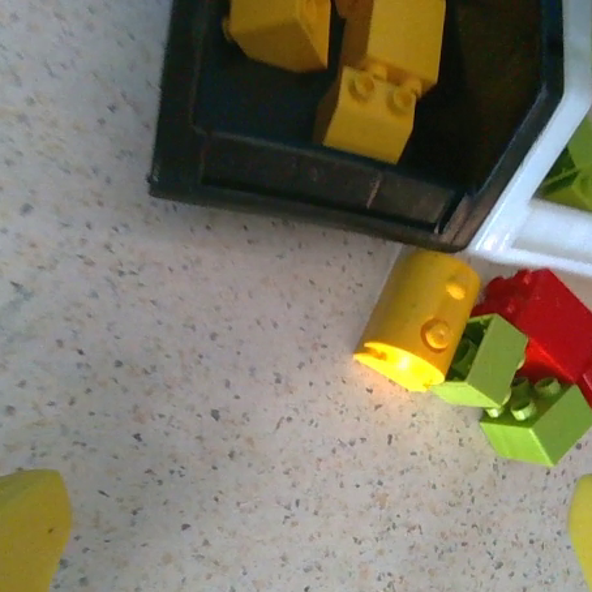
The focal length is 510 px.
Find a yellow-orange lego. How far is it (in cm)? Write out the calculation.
Position in the image: (367, 114)
Edge pixels: (321, 101), (411, 128)
Span in the image = √((411 − 321)² + (128 − 101)²) = 94 px
Actual span ≈ 3.7 cm
Distance from the camera = focal length × actual span / span in the image = 510 × 3.7 / 94 = 20.1 cm
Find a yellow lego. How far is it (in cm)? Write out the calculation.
Position in the image: (410, 339)
Edge pixels: (392, 379), (449, 256)
Span in the image = √((449 − 392)² + (379 − 256)²) = 136 px
Actual span ≈ 5.3 cm
Distance from the camera = focal length × actual span / span in the image = 510 × 5.3 / 136 = 19.9 cm
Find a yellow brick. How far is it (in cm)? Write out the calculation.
Position in the image: (395, 35)
Edge pixels: (345, 36), (441, 47)
Span in the image = √((441 − 345)² + (47 − 36)²) = 97 px
Actual span ≈ 3.9 cm
Distance from the camera = focal length × actual span / span in the image = 510 × 3.9 / 97 = 20.5 cm
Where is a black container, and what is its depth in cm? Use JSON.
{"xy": [234, 149], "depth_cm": 15.8}
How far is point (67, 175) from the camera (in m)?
0.179
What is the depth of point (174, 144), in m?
0.150
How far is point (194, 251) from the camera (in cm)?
19.1
